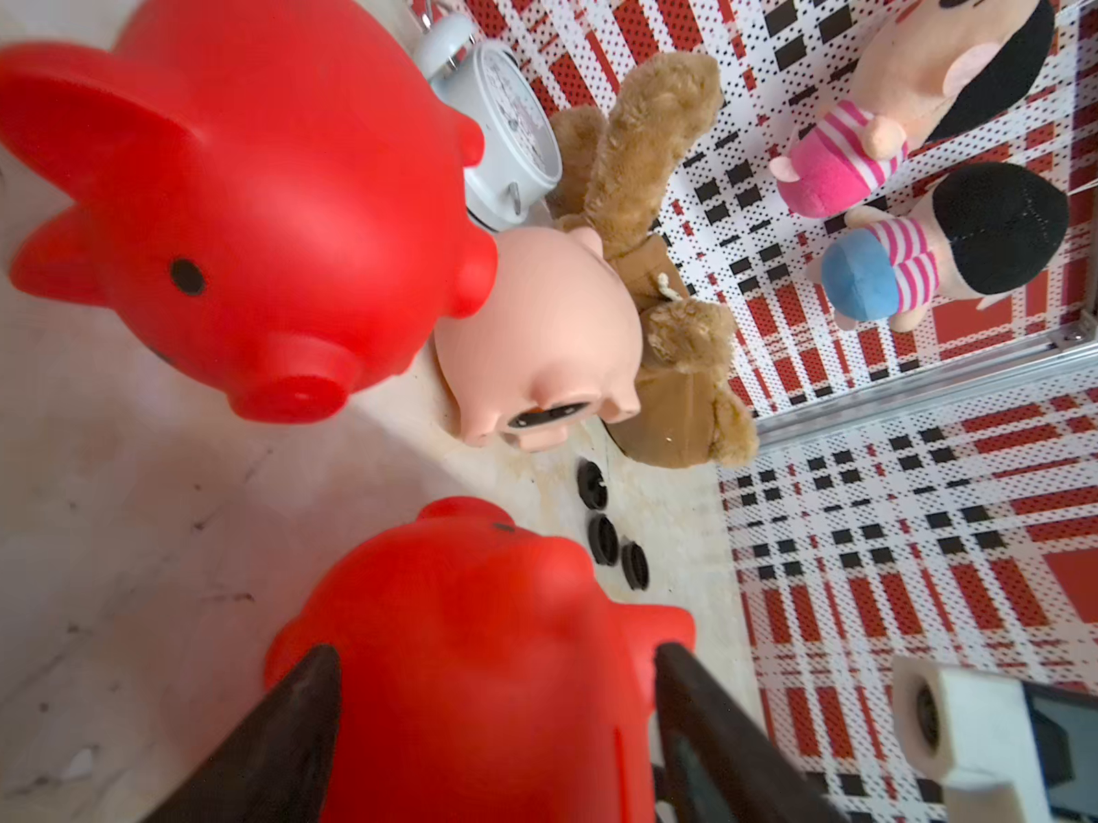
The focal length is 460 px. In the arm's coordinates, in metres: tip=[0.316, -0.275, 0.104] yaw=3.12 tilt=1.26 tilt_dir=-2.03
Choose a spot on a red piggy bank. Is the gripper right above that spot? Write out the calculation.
Red piggy bank: at (256, 152)
Going straight down, the gripper lands at: (259, 687)
Offset right in the picture ≈ -0.072 m
Offset up in the picture ≈ 0.084 m
Picture right, in the arm's axes = (cos(yaw), sin(yaw)) = (cos(3.12), sin(3.12)) = (-1.000, 0.022)
Picture up, in the arm's axes = (-sin(yaw), cos(yaw)) = (-0.022, -1.000)
Move = offset right × picture right + offset up × picture up = -0.072 × (-1.000, 0.022) + 0.084 × (-0.022, -1.000) = (0.070, -0.086) m
New position = tip + move = (0.316, -0.275) + (0.070, -0.086) = (0.386, -0.361) m
Length of the move = √(0.070² + (-0.086)²) = 0.111 m
Lined up (within 0.02 m)? 0.111 ≥ 0.02, so no
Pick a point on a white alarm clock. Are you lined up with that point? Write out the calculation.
White alarm clock: at (480, 87)
Going straight down, the gripper lands at: (259, 687)
Offset right in the picture ≈ 0.028 m
Offset up in the picture ≈ 0.322 m
Picture right, in the arm's axes = (cos(yaw), sin(yaw)) = (cos(3.12), sin(3.12)) = (-1.000, 0.022)
Picture up, in the arm's axes = (-sin(yaw), cos(yaw)) = (-0.022, -1.000)
Move = offset right × picture right + offset up × picture up = 0.028 × (-1.000, 0.022) + 0.322 × (-0.022, -1.000) = (-0.035, -0.321) m
New position = tip + move = (0.316, -0.275) + (-0.035, -0.321) = (0.281, -0.596) m
Length of the move = √((-0.035)² + (-0.321)²) = 0.323 m
Lined up (within 0.02 m)? 0.323 ≥ 0.02, so no
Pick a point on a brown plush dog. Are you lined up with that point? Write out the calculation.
Brown plush dog: at (622, 156)
Going straight down, the gripper lands at: (259, 687)
Offset right in the picture ≈ 0.112 m
Offset up in the picture ≈ 0.298 m
Picture right, in the arm's axes = (cos(yaw), sin(yaw)) = (cos(3.12), sin(3.12)) = (-1.000, 0.022)
Picture up, in the arm's axes = (-sin(yaw), cos(yaw)) = (-0.022, -1.000)
Move = offset right × picture right + offset up × picture up = 0.112 × (-1.000, 0.022) + 0.298 × (-0.022, -1.000) = (-0.119, -0.296) m
New position = tip + move = (0.316, -0.275) + (-0.119, -0.296) = (0.197, -0.571) m
Length of the move = √((-0.119)² + (-0.296)²) = 0.319 m
Lined up (within 0.02 m)? 0.319 ≥ 0.02, so no
